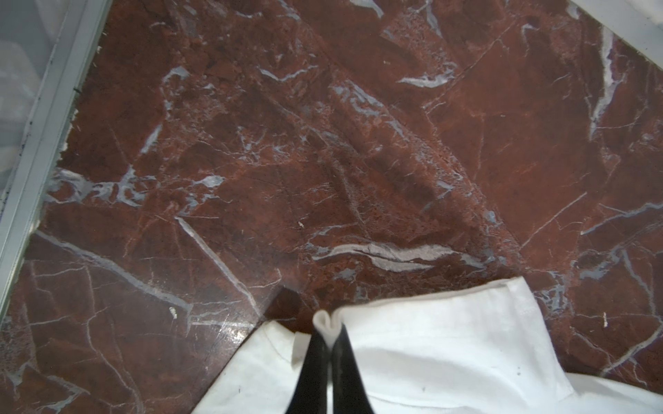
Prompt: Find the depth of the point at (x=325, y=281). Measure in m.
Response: Close to 0.164 metres.

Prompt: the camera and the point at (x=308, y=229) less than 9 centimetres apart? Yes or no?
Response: No

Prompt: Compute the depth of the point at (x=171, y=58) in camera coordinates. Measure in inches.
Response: About 5.5 inches from the camera.

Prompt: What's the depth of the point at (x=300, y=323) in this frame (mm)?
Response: It's 167 millimetres away.

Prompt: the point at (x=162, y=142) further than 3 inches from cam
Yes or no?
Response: Yes

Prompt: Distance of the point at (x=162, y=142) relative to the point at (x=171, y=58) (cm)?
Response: Straight line: 4.7 centimetres.

